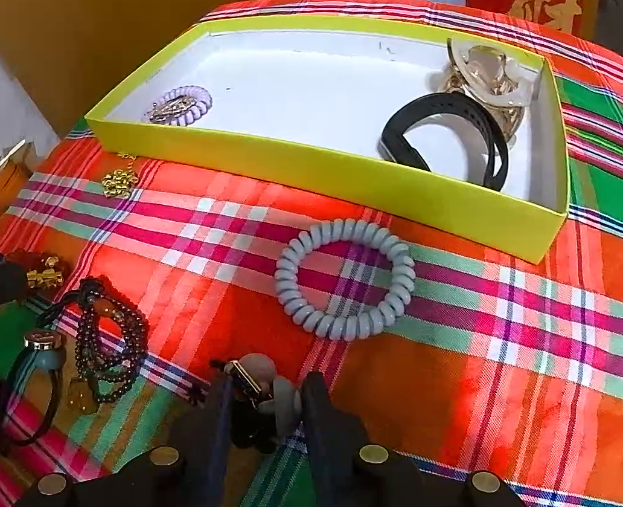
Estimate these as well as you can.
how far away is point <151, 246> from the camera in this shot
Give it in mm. 175 millimetres.
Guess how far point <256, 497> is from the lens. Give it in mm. 105 millimetres.
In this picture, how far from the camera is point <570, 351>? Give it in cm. 11.8 centimetres.
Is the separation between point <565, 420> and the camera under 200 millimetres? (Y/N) Y.
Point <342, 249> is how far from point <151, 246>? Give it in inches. 3.7 inches.
